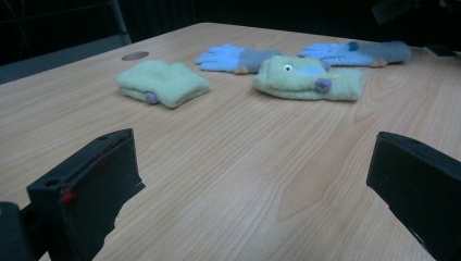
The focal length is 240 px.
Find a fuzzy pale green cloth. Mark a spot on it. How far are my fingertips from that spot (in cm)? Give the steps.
Where the fingertips would meet: pixel (250, 146), depth ≈ 11.4 cm
Fuzzy pale green cloth: pixel (169, 81), depth ≈ 28.1 cm
Ahead = object depth − fingertip depth = 28.1 − 11.4 = 16.7 cm
Right of the fingertips ≈ -8.3 cm
Down from the fingertips ≈ -6.7 cm
Total distance = √(ahead² + right² + down²) = √(16.7² + (-8.3)² + (-6.7)²) = 19.8 cm
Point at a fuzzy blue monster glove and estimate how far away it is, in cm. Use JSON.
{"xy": [352, 53], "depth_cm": 32.4}
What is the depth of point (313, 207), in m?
0.149
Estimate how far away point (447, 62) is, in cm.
30.2
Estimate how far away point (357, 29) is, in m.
0.452
